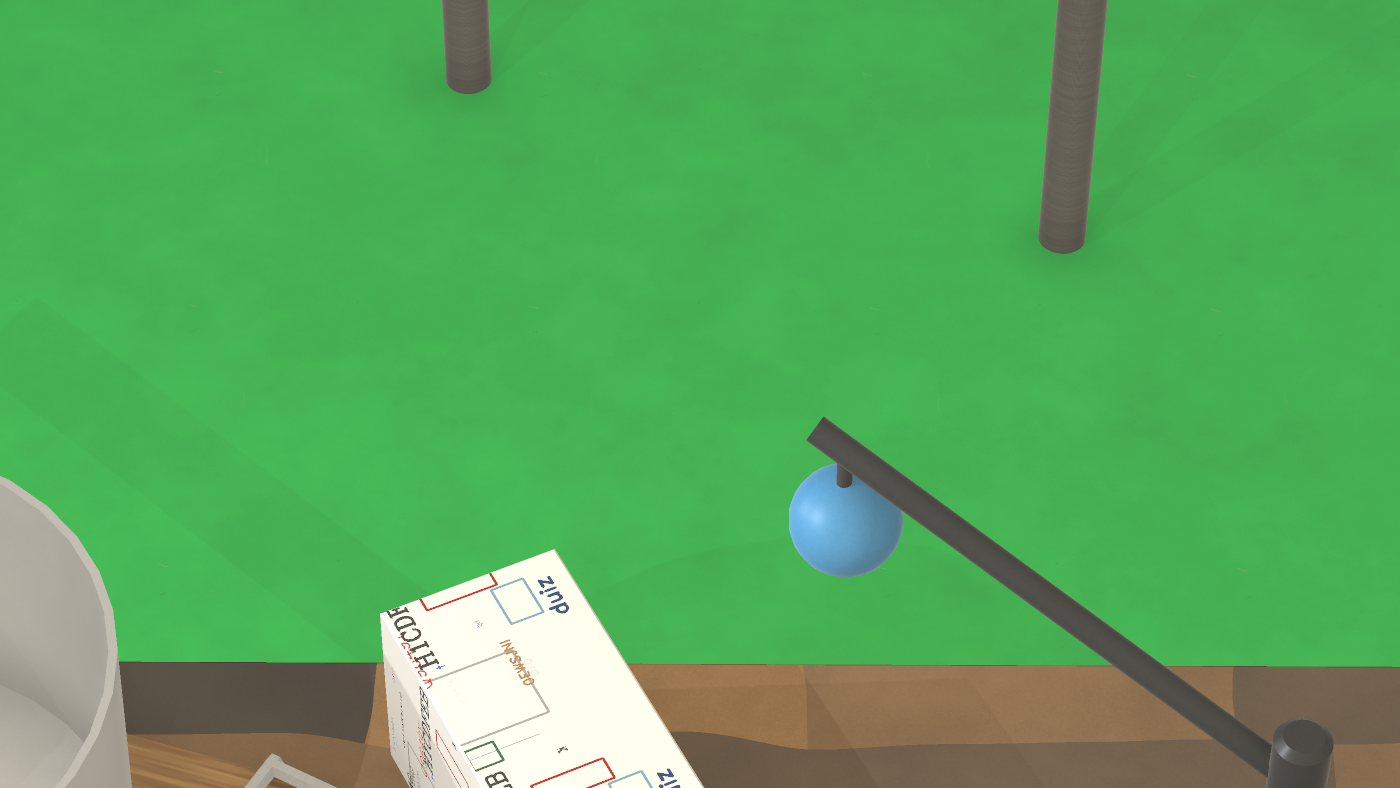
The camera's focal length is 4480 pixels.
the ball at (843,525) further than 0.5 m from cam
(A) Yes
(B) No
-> A
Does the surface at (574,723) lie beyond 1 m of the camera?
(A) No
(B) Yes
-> B
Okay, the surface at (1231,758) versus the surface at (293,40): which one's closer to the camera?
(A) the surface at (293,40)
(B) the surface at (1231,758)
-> B
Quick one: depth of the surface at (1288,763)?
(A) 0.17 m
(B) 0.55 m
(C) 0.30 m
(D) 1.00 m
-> D
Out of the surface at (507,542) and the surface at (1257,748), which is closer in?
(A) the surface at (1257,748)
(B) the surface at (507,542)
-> A
